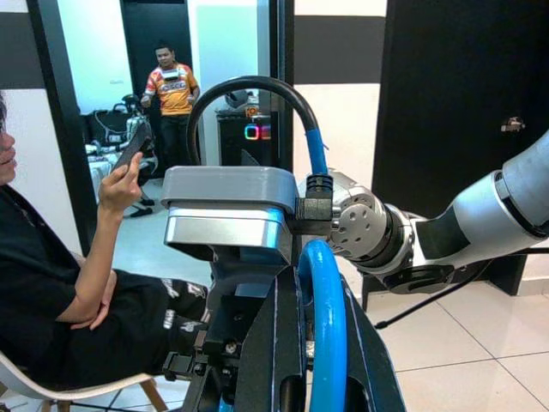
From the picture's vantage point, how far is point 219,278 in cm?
16.3

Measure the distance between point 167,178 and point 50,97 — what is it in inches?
41.86

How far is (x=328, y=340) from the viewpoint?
0.067 metres

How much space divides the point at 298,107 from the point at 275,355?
0.331ft

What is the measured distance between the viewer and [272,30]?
106.3 cm

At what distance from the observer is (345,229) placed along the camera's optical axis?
27.8 centimetres

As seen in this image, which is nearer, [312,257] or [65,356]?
[312,257]

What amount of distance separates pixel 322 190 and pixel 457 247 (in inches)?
8.15

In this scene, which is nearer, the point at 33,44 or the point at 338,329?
the point at 338,329

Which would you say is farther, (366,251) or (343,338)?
(366,251)

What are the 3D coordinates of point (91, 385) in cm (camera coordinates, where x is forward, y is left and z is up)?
(77.8, 41.5, -40.5)

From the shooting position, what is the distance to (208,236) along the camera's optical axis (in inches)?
4.71

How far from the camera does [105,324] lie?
79.3 cm

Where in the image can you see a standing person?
(176, 103)

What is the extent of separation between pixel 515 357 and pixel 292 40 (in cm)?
132.7

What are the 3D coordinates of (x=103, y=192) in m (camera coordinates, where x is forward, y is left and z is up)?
(0.734, 0.365, 0.024)

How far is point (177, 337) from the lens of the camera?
828 mm

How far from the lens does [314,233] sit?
0.147 meters
